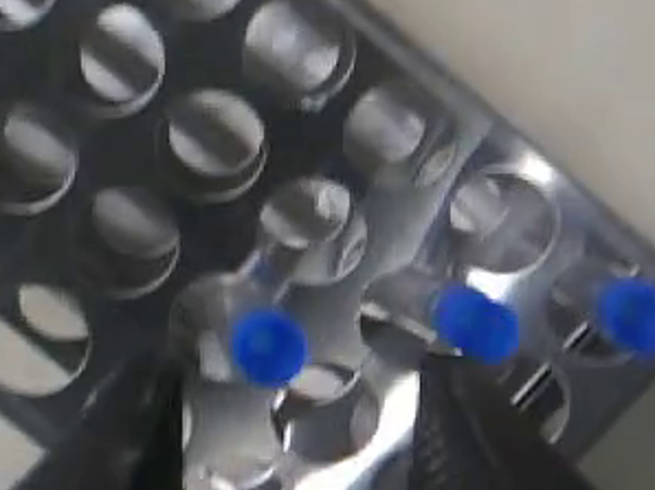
estimated depth of point (291,431): 9 inches
closer to camera (point (629,174) vs point (7,253)): point (7,253)
lens-to-point (645,95) distance: 12 inches
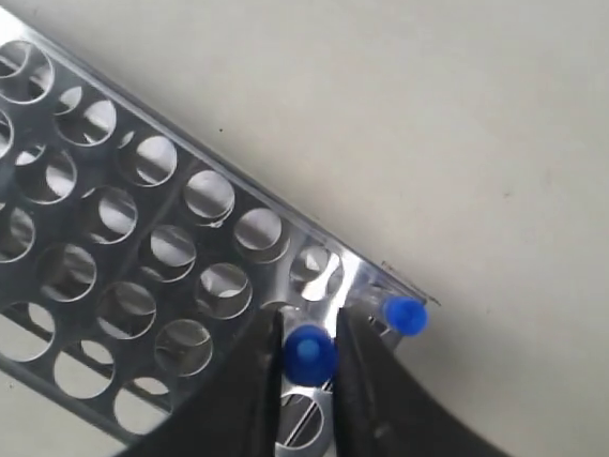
estimated depth of point (543,259): 12 inches
closer to camera (point (130,52) vs point (309,365)): point (309,365)
lens-to-point (222,209) distance: 8 inches
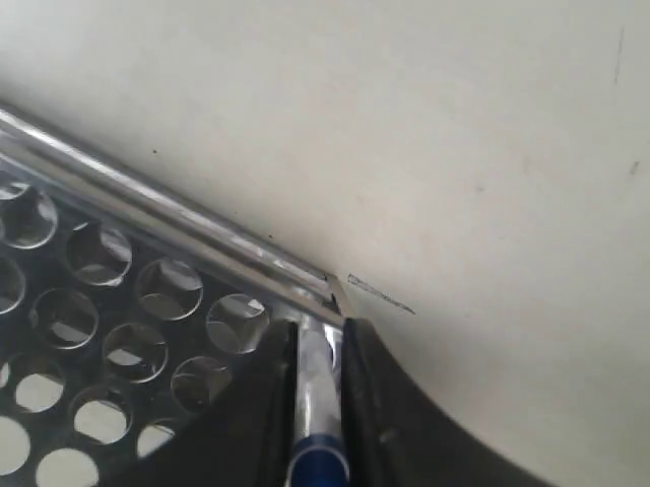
estimated depth of point (114,19): 9 inches
lens-to-point (314,59) distance: 10 inches
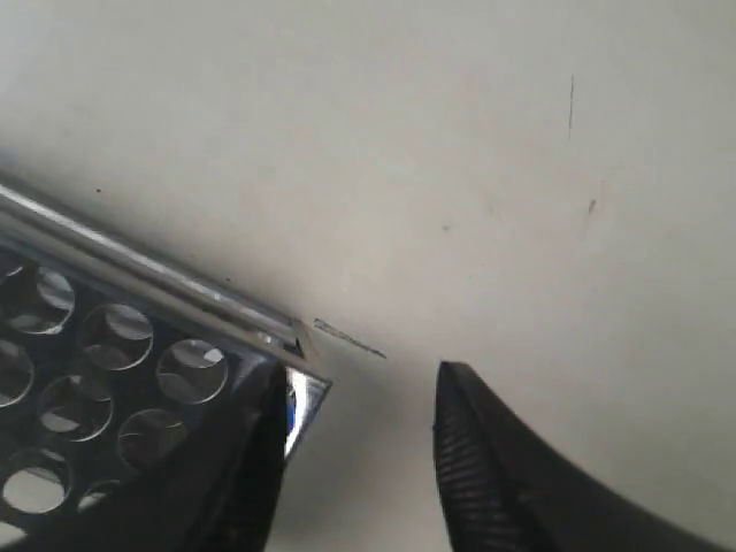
estimated depth of point (370,431): 12 inches
lens-to-point (48,33) distance: 10 inches
